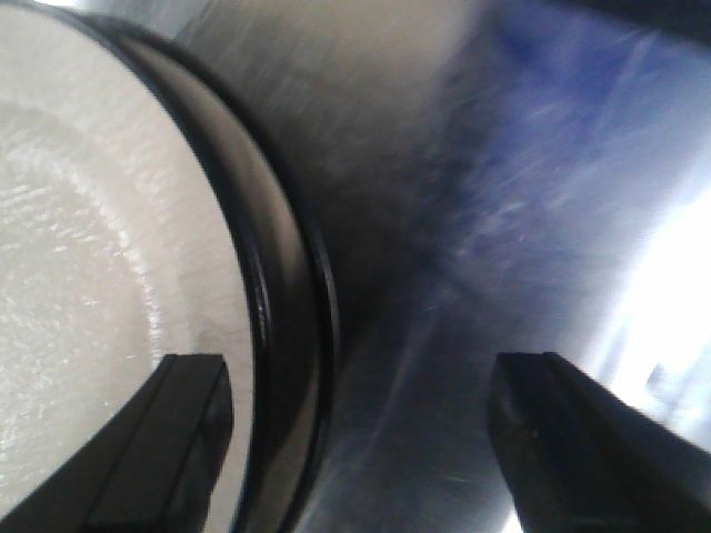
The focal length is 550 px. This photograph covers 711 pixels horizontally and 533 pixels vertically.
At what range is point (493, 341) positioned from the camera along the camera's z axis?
0.192 meters

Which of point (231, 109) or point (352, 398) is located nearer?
point (231, 109)

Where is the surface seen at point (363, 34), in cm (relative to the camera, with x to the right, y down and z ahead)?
(0.4, -8.2, 20.8)

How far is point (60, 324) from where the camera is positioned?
17.5 centimetres

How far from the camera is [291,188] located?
0.519 ft

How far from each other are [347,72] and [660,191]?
0.383 ft

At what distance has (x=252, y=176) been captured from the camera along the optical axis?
0.485ft

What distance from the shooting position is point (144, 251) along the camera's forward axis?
0.557 ft

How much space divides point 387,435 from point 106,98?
0.146m

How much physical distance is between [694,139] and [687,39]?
0.032 m

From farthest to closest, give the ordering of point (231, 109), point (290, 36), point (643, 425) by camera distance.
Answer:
point (290, 36)
point (231, 109)
point (643, 425)

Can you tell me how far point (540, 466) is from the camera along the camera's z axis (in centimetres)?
8.0

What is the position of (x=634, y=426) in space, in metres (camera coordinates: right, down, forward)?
(0.042, 0.026, 0.082)

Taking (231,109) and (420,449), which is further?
(420,449)

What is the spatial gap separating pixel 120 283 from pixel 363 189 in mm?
89

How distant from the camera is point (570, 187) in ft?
0.609

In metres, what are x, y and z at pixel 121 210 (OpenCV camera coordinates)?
(-0.072, -0.012, 0.172)

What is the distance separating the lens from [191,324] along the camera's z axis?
163 mm

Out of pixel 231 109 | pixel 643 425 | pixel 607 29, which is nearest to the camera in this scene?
pixel 643 425

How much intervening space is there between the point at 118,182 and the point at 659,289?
0.174 metres

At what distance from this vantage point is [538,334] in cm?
18.7

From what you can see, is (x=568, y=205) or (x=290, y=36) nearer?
(x=568, y=205)

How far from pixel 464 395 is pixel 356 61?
130mm
